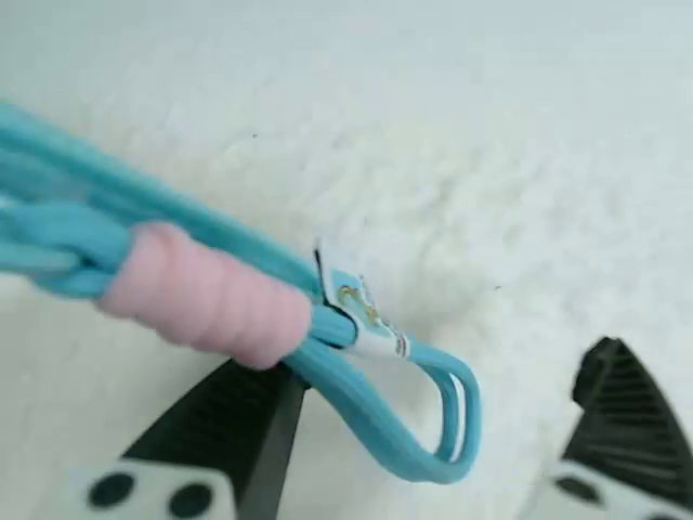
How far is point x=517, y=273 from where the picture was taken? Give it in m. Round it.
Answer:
Looks like 0.23 metres.
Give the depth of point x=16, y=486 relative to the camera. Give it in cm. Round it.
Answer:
The depth is 23 centimetres.
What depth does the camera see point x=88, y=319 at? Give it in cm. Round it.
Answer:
The camera is 26 centimetres from point x=88, y=319.
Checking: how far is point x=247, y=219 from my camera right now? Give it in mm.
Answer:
I'd say 277 millimetres.
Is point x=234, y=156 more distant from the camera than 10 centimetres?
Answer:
yes
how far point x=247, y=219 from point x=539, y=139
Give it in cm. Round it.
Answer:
roughly 17 centimetres
